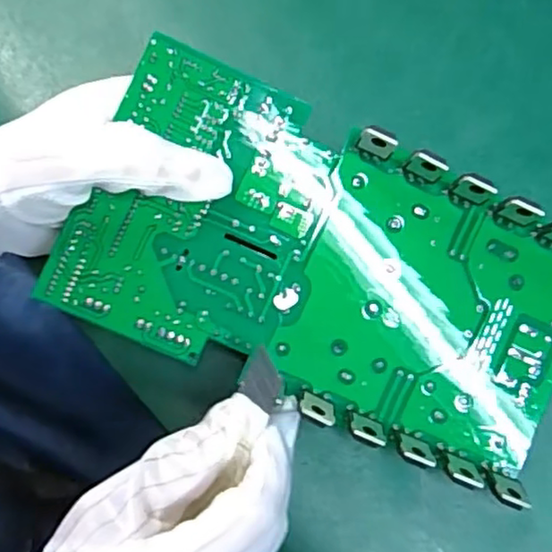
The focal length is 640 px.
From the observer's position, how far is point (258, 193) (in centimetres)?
28.6

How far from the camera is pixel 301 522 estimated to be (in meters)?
0.304

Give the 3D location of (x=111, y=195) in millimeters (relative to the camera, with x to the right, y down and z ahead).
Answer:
(-70, -35, 282)

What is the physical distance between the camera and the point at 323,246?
0.950 feet

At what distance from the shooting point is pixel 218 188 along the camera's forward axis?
27.4 cm

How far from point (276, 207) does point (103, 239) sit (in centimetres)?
7.6

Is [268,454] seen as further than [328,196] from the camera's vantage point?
No

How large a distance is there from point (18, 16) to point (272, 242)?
220 mm

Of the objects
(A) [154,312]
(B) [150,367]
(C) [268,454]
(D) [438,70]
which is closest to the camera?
(C) [268,454]

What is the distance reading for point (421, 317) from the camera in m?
0.293

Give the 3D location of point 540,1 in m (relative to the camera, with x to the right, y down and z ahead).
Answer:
(0.157, -0.163, 0.367)

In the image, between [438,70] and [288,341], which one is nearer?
[288,341]

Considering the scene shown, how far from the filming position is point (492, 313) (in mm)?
292

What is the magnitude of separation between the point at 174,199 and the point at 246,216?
0.032 metres

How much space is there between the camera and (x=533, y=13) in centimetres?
36.6

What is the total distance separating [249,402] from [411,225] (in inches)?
4.22

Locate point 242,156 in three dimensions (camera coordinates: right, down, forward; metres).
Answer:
(-0.014, -0.053, 0.285)

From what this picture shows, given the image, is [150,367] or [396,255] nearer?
[396,255]

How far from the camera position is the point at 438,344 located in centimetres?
29.2

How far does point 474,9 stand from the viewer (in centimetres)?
36.7

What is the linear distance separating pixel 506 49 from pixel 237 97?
0.578ft

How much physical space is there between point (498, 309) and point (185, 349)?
14.4 cm

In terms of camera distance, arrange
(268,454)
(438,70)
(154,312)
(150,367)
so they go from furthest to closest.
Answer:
1. (438,70)
2. (150,367)
3. (154,312)
4. (268,454)
